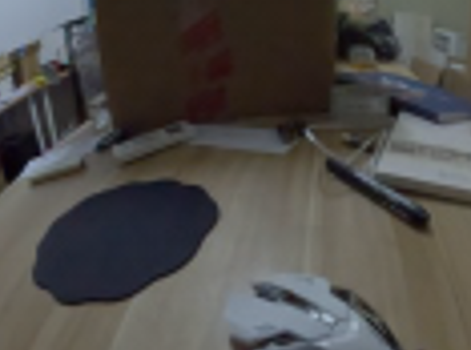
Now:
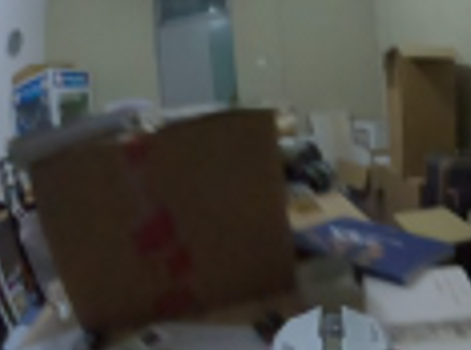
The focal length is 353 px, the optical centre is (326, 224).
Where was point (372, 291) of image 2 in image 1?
[404, 121]
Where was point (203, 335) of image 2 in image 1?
[226, 133]
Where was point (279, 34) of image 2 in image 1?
out of view
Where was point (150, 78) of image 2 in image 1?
out of view
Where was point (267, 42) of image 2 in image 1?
out of view
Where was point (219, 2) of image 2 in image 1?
out of view
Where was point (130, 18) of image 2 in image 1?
out of view
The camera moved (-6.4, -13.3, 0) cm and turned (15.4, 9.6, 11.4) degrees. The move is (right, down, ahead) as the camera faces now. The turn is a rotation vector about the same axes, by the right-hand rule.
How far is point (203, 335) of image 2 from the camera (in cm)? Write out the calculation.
Match in image 1: (226, 133)
Lens distortion: too large to triangulate
Estimated depth ~ 49.9 cm
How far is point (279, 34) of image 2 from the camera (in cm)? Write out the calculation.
Match in image 1: out of view, so can't triangulate
Estimated depth ~ 334.3 cm
